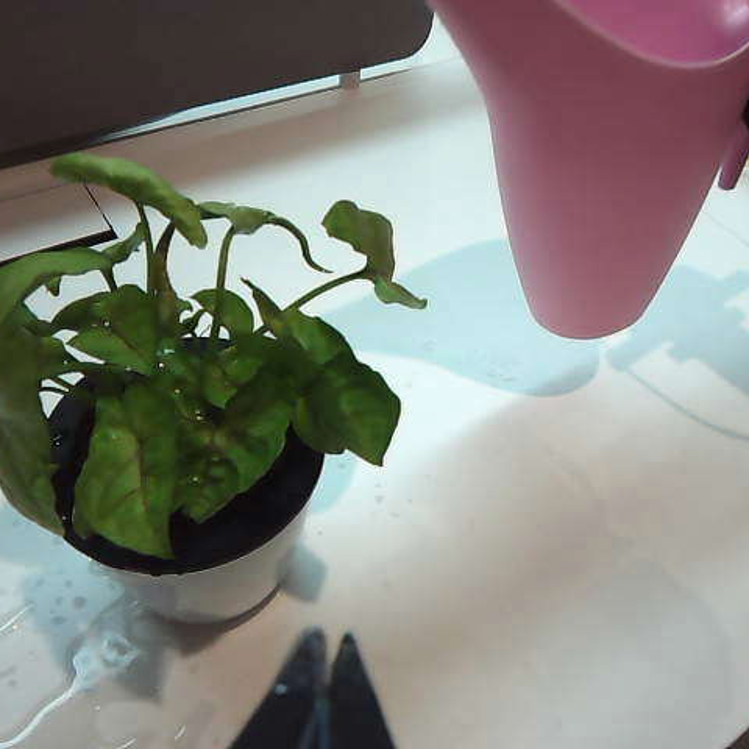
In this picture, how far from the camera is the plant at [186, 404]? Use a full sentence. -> Measured from the camera, the plant at [186, 404] is 263 millimetres away.
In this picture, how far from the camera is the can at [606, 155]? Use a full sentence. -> Measured from the camera, the can at [606, 155] is 371 millimetres away.
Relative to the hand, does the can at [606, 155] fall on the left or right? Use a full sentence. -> To grasp the can at [606, 155], the jaws have to slide right.
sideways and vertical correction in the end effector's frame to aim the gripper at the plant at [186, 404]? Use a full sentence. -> In the end effector's frame, pointing the fingers straight at the plant at [186, 404] calls for a shift of 72 millimetres to the left and 58 millimetres down.
